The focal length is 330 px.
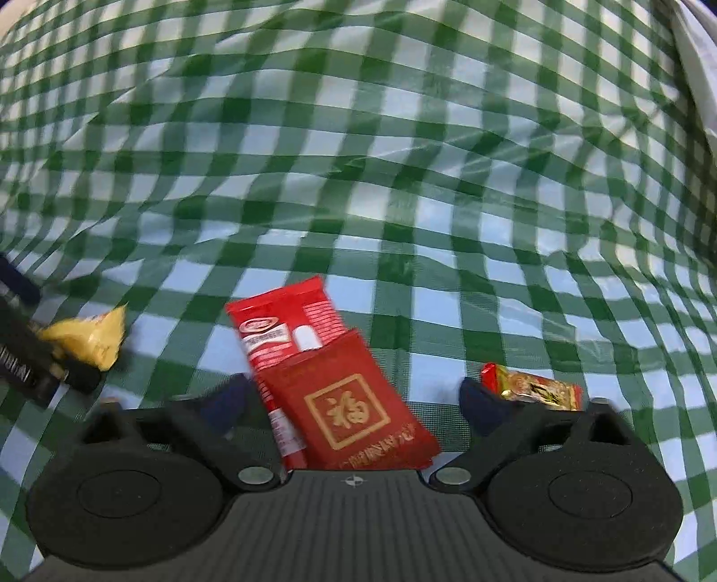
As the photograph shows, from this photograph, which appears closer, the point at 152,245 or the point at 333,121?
the point at 152,245

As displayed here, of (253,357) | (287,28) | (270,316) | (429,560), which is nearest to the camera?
(429,560)

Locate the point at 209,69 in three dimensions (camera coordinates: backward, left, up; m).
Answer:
(-0.243, 0.140, 0.221)

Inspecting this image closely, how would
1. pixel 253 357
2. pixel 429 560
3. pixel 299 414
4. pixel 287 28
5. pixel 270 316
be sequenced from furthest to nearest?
pixel 287 28 → pixel 270 316 → pixel 253 357 → pixel 299 414 → pixel 429 560

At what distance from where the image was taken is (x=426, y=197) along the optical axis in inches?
10.95

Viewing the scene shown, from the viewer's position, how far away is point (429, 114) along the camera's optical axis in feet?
0.860

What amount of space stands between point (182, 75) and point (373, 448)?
1.161 feet

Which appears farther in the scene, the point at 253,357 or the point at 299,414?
the point at 253,357

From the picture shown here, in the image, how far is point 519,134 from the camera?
0.263 m

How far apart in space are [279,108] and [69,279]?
9.39 inches

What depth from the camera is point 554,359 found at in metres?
0.181

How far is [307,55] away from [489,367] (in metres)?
0.291

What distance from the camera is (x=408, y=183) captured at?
27.3cm

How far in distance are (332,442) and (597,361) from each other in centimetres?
18.0

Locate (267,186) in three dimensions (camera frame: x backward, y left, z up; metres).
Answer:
(-0.254, 0.071, 0.092)

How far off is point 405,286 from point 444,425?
10.0 cm

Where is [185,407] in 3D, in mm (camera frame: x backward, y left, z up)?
(-81, 47, -30)

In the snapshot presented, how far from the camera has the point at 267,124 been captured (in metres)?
0.263

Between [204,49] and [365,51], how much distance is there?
167 mm

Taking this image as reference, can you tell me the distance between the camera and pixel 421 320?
20.1 centimetres

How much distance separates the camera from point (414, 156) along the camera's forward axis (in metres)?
0.266

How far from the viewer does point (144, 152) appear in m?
0.262
